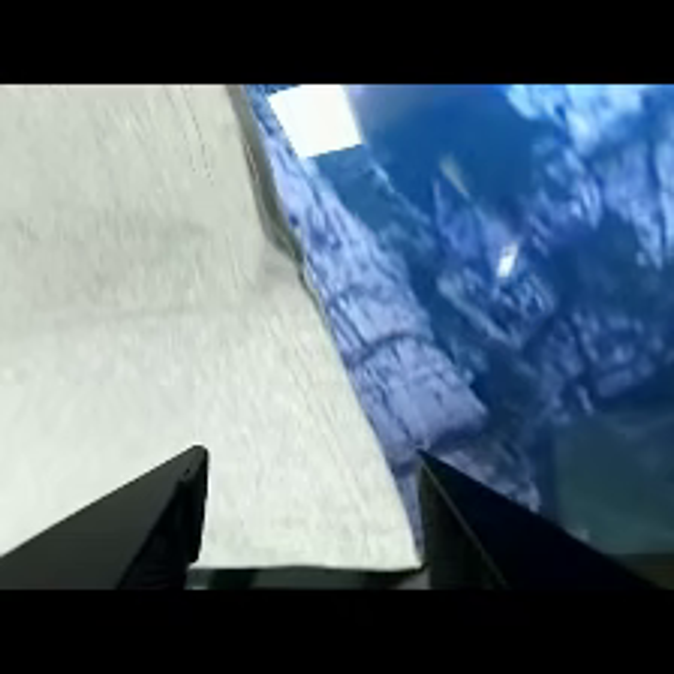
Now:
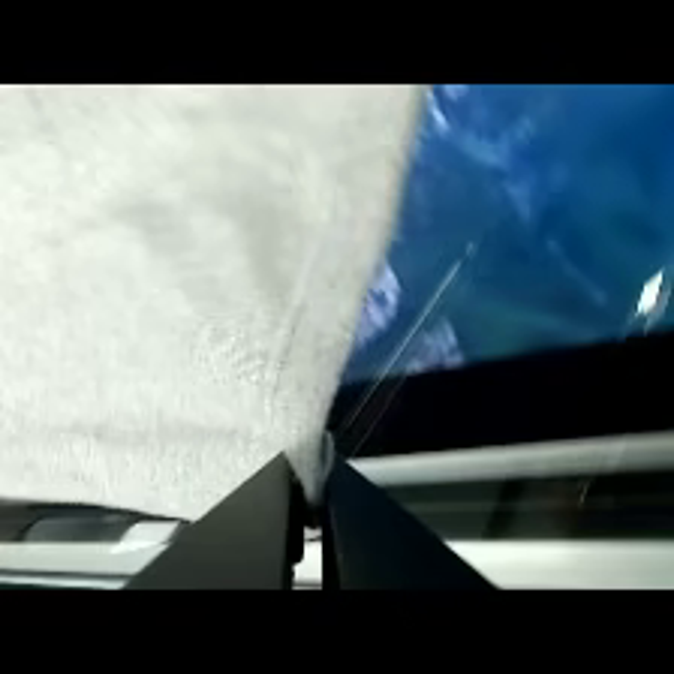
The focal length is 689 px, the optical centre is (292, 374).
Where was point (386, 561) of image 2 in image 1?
on the gripper
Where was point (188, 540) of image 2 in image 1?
on the gripper
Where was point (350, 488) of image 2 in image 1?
on the gripper
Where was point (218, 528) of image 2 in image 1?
on the gripper
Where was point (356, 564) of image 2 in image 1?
on the gripper
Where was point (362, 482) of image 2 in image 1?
on the gripper
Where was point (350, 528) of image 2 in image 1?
on the gripper
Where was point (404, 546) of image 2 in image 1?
on the gripper
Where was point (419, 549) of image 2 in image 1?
on the gripper
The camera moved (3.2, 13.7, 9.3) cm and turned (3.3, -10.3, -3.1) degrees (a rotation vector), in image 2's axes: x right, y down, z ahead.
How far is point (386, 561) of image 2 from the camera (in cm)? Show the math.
Same point in image 1: it moves with the camera, so can't triangulate
Estimated depth ≈ 13.0 cm
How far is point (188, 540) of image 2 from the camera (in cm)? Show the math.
Same point in image 1: it moves with the camera, so can't triangulate
Estimated depth ≈ 14.3 cm
